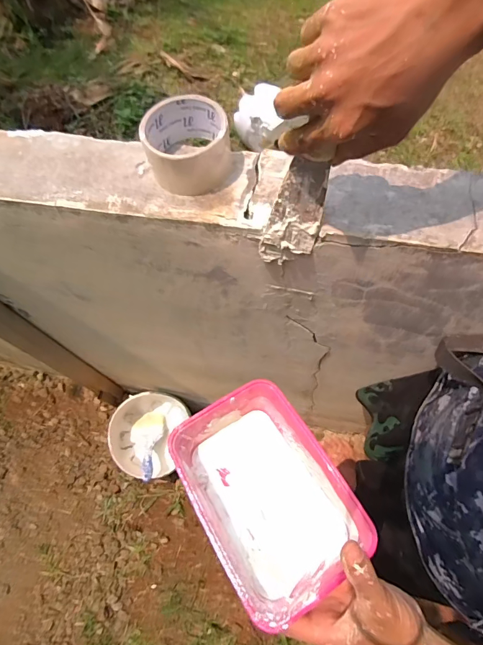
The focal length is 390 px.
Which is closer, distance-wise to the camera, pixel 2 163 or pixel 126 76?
pixel 2 163

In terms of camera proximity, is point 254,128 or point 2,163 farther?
point 254,128

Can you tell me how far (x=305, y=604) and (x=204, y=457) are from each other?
151 millimetres

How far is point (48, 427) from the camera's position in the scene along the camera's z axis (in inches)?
49.31

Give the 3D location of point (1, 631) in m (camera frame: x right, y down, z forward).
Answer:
(-0.634, 0.817, 1.027)

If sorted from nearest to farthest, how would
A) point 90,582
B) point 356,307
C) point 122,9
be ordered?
point 356,307 < point 90,582 < point 122,9

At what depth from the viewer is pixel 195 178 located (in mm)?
413

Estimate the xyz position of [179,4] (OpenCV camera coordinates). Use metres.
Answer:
(-0.363, -1.845, 2.258)

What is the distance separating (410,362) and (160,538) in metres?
0.938

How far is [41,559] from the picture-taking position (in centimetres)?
110.0

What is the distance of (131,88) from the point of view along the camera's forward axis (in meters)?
1.855

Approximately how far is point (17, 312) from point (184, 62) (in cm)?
178.9

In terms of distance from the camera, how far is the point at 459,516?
353 millimetres

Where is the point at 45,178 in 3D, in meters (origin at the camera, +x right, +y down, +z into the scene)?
(-0.215, -0.158, 0.425)

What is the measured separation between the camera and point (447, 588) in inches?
16.18

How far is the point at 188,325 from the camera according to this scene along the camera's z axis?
24.78 inches

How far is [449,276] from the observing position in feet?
1.279

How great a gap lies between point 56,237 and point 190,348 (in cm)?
33.8

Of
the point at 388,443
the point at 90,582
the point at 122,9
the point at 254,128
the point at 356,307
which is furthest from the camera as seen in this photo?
the point at 122,9

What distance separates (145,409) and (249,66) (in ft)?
5.845

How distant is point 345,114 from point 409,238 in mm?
154

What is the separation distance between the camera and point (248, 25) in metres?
2.129

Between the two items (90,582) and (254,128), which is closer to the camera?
(90,582)
